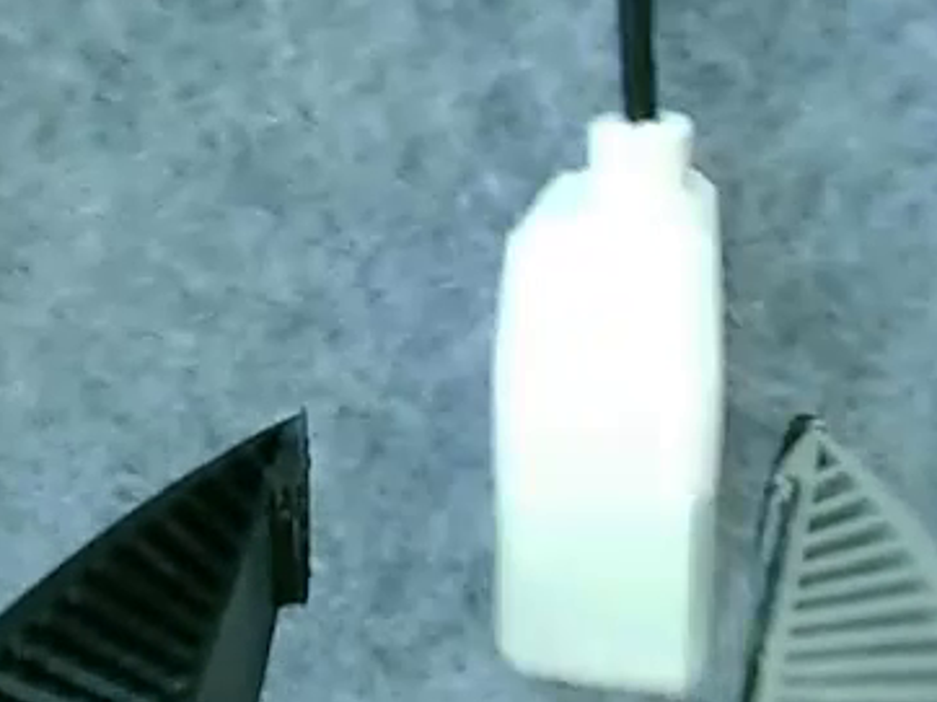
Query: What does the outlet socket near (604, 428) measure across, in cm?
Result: 2 cm
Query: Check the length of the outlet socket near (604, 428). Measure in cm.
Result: 6 cm
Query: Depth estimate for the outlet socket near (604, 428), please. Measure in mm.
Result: 118 mm
